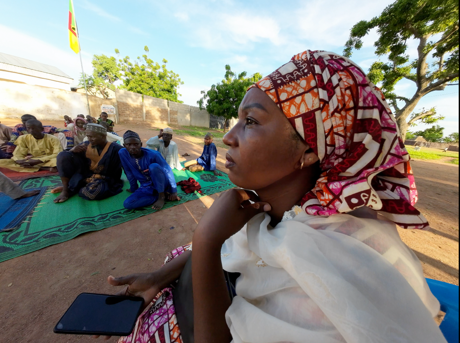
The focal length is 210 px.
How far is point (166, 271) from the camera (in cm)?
85.8
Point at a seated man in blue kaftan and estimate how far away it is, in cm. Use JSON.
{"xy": [145, 175], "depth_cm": 226.4}
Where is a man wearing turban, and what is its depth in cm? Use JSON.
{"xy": [90, 167], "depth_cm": 235.6}
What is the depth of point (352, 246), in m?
0.559
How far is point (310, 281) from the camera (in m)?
0.536
